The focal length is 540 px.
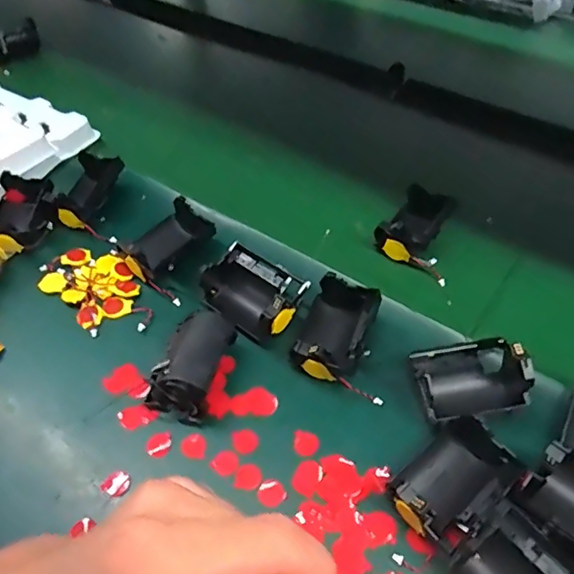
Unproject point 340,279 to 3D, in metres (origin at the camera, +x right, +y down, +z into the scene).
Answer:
(0.040, -0.005, 0.394)

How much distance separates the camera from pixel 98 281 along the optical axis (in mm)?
437

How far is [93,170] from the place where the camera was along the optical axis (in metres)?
0.495

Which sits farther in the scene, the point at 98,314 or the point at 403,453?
the point at 98,314

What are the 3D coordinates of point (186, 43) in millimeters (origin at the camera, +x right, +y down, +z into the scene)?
(-177, -431, 949)

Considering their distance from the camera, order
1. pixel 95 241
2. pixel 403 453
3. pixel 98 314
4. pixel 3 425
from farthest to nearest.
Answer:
pixel 95 241 > pixel 98 314 > pixel 3 425 > pixel 403 453

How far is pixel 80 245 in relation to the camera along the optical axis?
1.550ft

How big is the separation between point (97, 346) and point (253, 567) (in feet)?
0.889

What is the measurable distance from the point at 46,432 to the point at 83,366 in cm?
5.2

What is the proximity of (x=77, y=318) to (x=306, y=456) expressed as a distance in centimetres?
20.7

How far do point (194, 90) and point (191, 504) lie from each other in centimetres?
97.5

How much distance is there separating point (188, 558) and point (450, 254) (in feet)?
1.188

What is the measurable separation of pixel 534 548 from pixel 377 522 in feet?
0.281

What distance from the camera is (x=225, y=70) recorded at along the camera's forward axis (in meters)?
1.019

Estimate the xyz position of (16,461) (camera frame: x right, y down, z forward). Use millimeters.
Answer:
(-187, 120, 369)

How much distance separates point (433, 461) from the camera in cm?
33.2

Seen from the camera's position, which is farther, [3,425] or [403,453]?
[3,425]

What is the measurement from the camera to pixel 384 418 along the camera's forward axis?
0.363 meters

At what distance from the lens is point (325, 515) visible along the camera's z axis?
324mm

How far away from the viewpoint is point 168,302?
16.84 inches

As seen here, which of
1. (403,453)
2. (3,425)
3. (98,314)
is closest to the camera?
(403,453)

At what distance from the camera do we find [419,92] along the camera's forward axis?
63.8 cm
